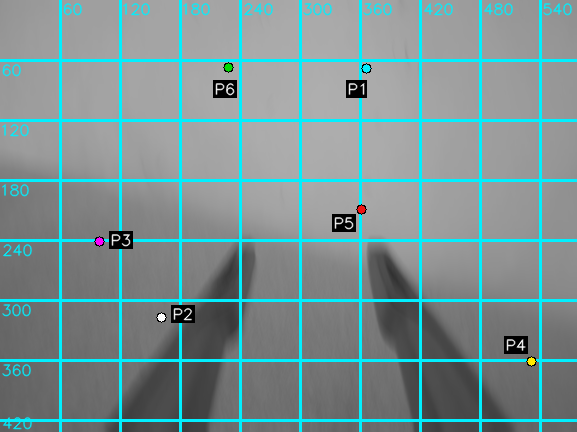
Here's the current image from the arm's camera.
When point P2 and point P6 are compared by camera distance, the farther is point P6.
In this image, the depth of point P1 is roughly 33.4 cm.
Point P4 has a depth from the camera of 21.6 cm.
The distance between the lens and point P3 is 30.0 cm.
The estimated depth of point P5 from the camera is 41.4 cm.
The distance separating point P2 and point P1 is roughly 32.4 cm.
